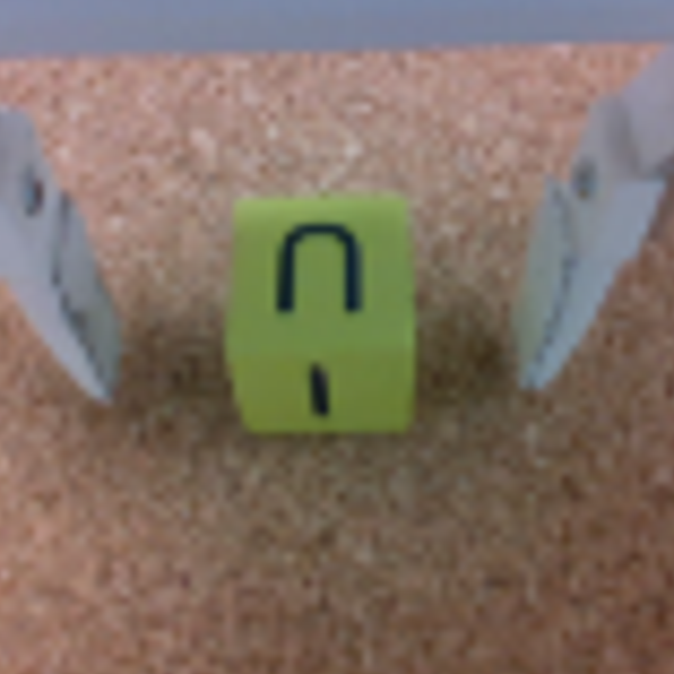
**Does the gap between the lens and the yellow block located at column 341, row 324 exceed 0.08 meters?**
yes

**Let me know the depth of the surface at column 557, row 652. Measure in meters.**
Roughly 0.160 meters.

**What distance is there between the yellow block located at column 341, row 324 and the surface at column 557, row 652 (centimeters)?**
My estimate is 6.9 centimeters.

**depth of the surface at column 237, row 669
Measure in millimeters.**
Close to 162 millimeters.

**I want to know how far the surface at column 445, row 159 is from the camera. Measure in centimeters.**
22.2 centimeters.

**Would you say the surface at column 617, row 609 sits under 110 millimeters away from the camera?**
no

